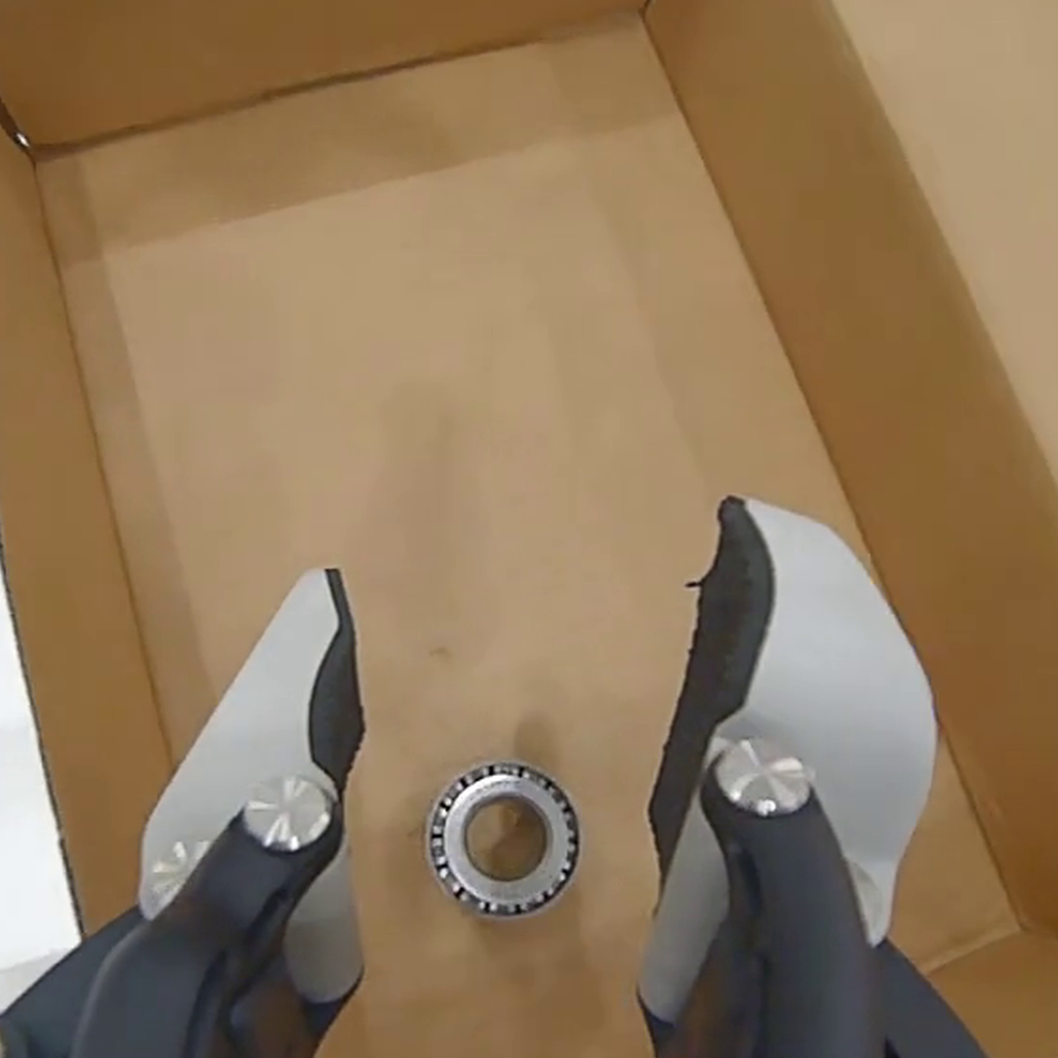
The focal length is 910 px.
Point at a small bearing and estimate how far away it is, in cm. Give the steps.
Pixel: (499, 895)
Endpoints: (503, 763), (503, 918)
Size in pixels = 918 - 763 = 155 px
Real size: about 3.6 cm
Distance from the camera = focal length * real size / size in pixels = 910 * 3.6 / 155 = 21.1 cm
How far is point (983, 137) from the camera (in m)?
0.205
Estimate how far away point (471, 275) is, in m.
0.265
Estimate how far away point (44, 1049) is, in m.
0.073
